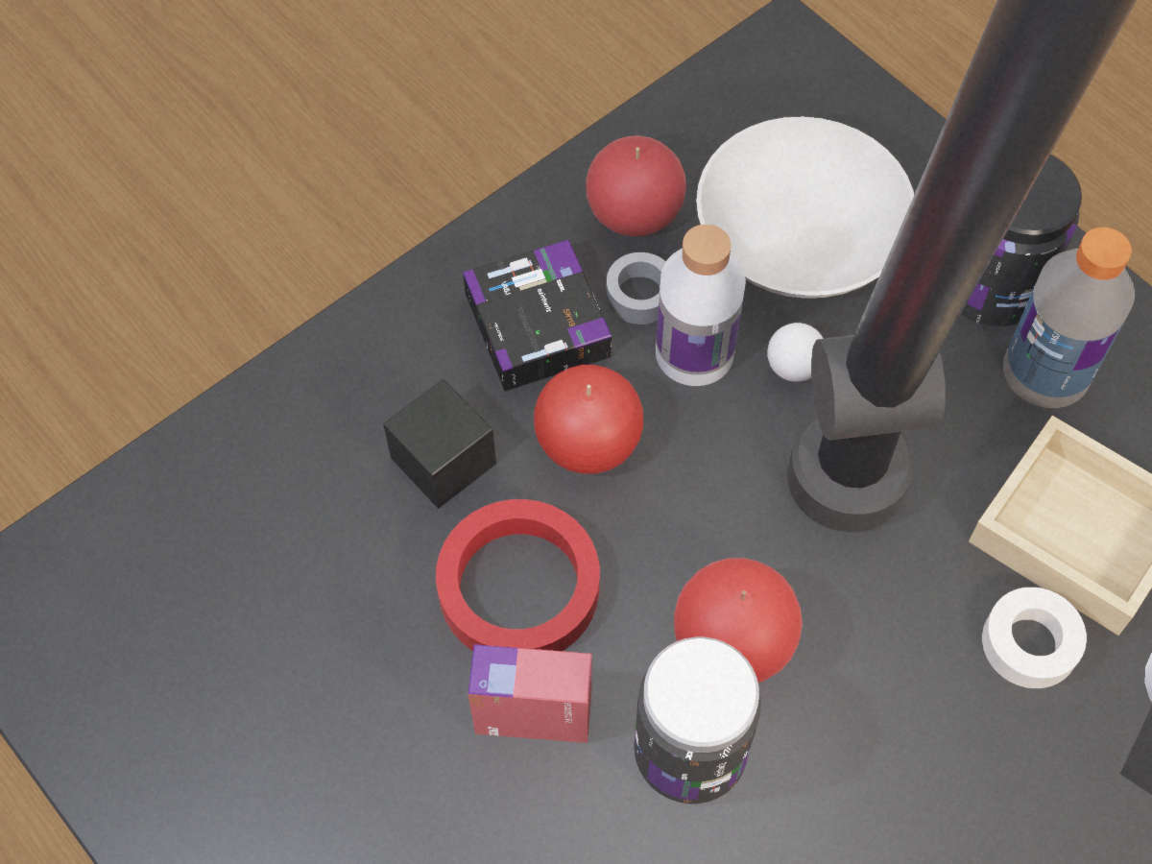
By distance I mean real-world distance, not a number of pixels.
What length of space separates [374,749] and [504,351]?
27.8cm

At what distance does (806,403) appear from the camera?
112.5 centimetres

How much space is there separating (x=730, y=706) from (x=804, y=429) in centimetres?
23.6

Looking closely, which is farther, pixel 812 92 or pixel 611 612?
pixel 812 92

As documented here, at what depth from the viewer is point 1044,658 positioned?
3.337ft

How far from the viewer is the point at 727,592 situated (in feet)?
3.224

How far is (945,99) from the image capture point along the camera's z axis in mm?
2108

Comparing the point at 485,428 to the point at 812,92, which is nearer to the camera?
the point at 485,428

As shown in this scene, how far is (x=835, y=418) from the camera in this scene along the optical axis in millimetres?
957

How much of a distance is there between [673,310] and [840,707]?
271 mm

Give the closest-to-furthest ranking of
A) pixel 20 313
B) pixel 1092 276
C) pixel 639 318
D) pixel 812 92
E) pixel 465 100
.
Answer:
pixel 1092 276
pixel 639 318
pixel 812 92
pixel 20 313
pixel 465 100

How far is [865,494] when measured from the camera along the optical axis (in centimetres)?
105.3

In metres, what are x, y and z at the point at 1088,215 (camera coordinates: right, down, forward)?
(0.626, -0.265, 2.021)

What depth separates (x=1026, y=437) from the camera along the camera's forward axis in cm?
111.2

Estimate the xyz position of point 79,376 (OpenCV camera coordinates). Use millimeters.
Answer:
(-577, -64, 1919)

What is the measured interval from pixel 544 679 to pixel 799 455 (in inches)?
9.26

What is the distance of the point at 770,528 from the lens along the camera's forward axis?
42.54 inches
